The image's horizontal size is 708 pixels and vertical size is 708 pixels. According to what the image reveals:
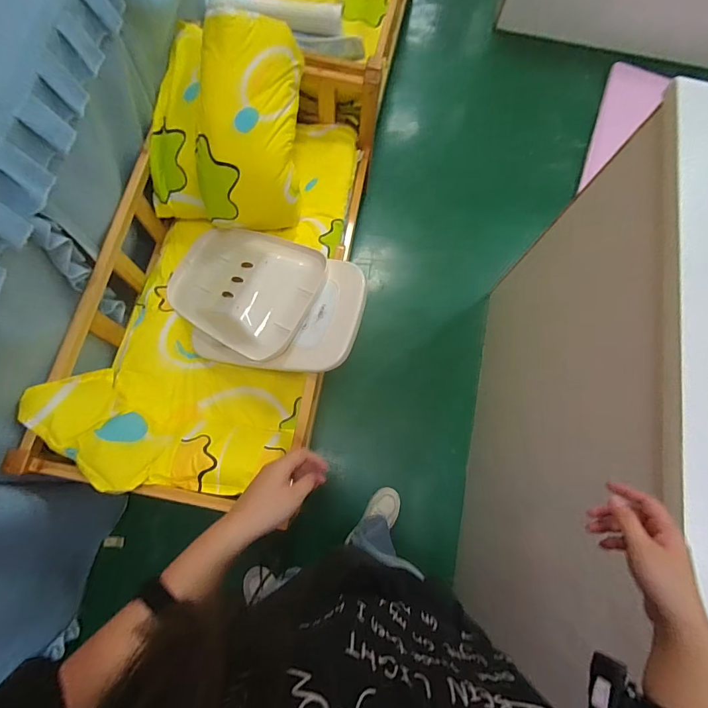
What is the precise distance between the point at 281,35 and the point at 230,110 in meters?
0.252

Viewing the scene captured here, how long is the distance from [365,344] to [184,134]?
0.912 meters

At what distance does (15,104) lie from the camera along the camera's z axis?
2.399ft

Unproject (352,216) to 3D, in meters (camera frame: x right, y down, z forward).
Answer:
(-0.003, -0.504, 1.447)

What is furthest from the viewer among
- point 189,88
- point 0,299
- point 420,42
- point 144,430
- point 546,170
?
point 420,42

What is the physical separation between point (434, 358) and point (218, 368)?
83.2 centimetres

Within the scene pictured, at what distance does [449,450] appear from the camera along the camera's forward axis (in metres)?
1.460

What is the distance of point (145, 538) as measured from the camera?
1.310 meters

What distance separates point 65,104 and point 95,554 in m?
1.242

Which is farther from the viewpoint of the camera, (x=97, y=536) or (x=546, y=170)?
(x=546, y=170)

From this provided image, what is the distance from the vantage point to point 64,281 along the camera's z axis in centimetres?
93.9

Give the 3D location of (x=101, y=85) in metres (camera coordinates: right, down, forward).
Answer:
(-0.591, -0.625, 0.920)

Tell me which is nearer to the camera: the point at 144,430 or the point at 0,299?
the point at 0,299

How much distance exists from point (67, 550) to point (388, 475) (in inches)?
40.13

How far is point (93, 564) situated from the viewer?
121.8 cm

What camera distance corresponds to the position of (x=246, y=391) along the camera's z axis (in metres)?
1.136

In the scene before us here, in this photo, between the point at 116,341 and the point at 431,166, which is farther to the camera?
the point at 431,166

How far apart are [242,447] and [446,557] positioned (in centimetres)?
85.3

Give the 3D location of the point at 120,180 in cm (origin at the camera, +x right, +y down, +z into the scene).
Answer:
(-66.1, -49.0, 111.2)

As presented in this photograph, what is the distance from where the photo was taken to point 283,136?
1091 millimetres

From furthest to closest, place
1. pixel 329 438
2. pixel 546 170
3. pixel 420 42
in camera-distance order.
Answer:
pixel 420 42, pixel 546 170, pixel 329 438

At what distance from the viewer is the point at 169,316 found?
1.216 meters

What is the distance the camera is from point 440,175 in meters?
1.980
